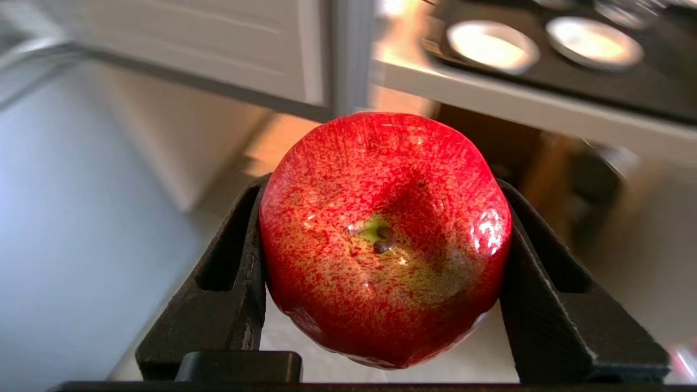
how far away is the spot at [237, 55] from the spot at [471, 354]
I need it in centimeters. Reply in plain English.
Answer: Straight-line distance, the spot at [471, 354] to the spot at [237, 55]: 94.9 centimeters.
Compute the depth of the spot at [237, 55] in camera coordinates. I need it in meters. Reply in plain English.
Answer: Measured from the camera, the spot at [237, 55] is 0.415 meters away.
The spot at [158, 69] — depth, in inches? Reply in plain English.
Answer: In camera coordinates, the spot at [158, 69] has a depth of 18.6 inches.
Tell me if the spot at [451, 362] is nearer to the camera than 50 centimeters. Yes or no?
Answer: No
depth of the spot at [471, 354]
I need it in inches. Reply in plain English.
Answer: The distance from the camera to the spot at [471, 354] is 38.2 inches.
